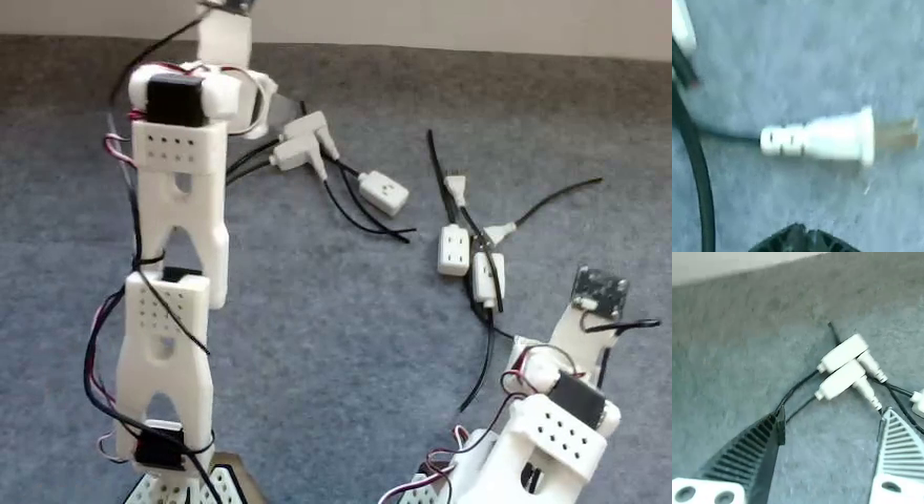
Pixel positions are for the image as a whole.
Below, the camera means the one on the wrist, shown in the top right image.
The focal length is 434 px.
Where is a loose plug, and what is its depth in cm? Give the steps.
Position in the image: (833, 137)
Edges: (770, 156), (916, 126)
Size in the image = sqrt((916 - 770)^2 + (156 - 126)^2) = 149 px
True size: about 5.5 cm
Depth = focal length * true size / size in the image = 434 * 5.5 / 149 = 16.0 cm
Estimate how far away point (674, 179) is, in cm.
16.0
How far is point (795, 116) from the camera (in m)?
0.163
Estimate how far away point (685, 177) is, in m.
0.161
